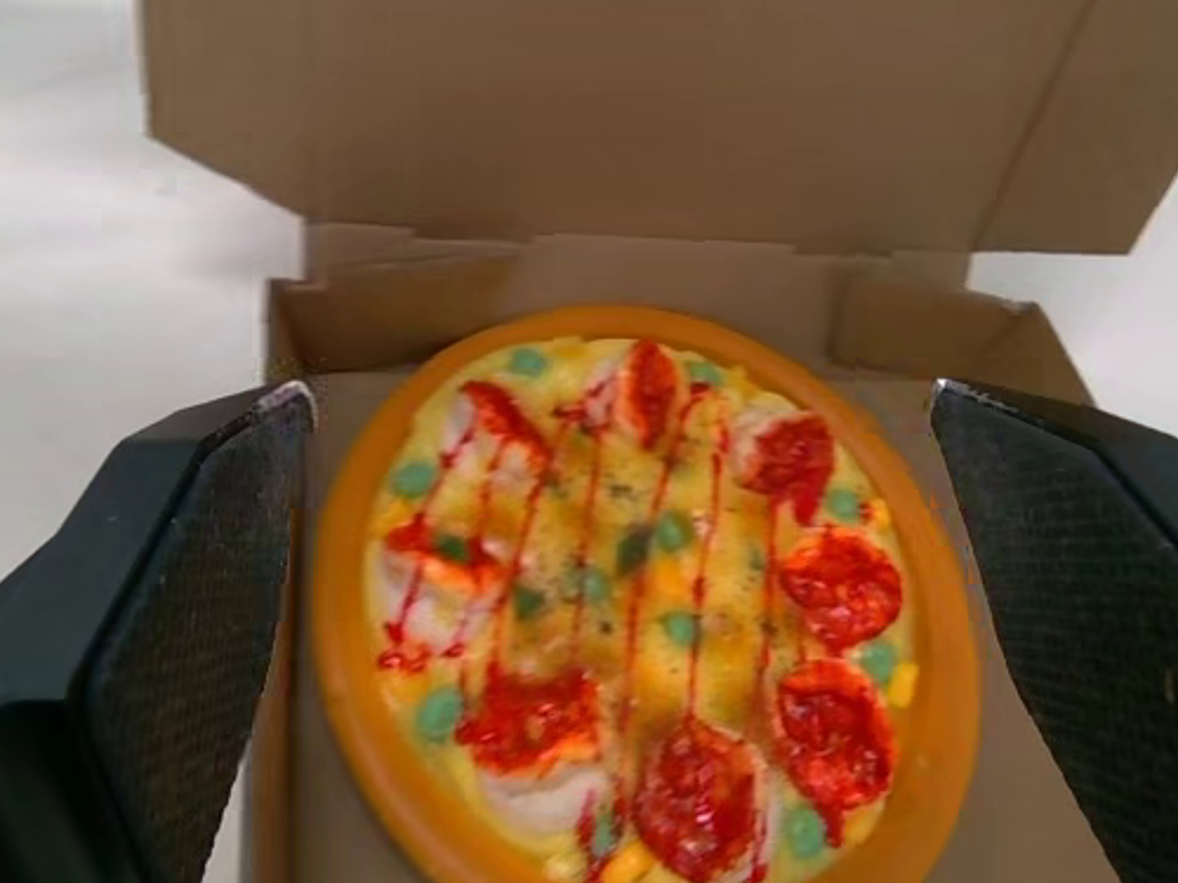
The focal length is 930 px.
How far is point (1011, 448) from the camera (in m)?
0.09
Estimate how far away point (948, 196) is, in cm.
27.3
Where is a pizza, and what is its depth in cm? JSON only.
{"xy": [639, 603], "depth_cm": 23.1}
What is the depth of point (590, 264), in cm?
28.8
